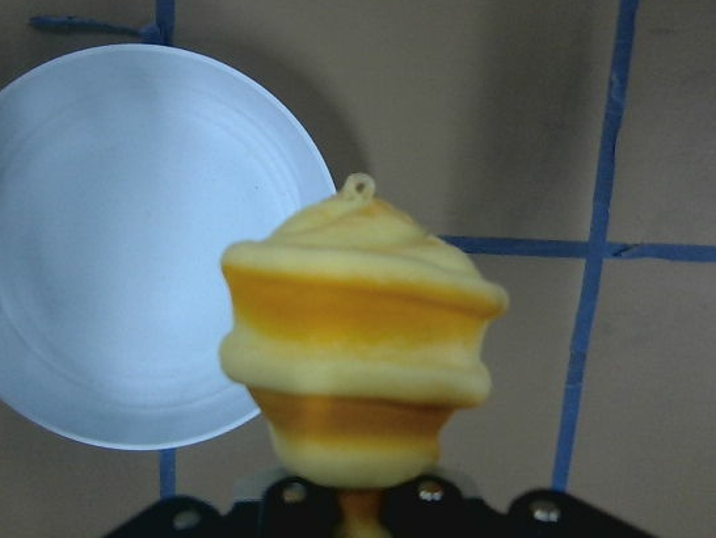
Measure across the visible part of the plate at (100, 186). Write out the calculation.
True size: about 20.7 cm
Opposite edges: (52, 430), (182, 50)
Apparent size = sqrt((182 - 52)^2 + (430 - 50)^2) = 402 px
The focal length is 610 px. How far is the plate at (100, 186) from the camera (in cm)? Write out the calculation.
Distance = focal length * true size / apparent size = 610 * 20.7 / 402 = 31.4 cm
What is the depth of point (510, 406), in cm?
37.2
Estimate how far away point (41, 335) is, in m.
0.35
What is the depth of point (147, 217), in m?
0.35
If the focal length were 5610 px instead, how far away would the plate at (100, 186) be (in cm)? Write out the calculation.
Distance = focal length * true size / apparent size = 5610 * 20.7 / 402 = 288.9 cm
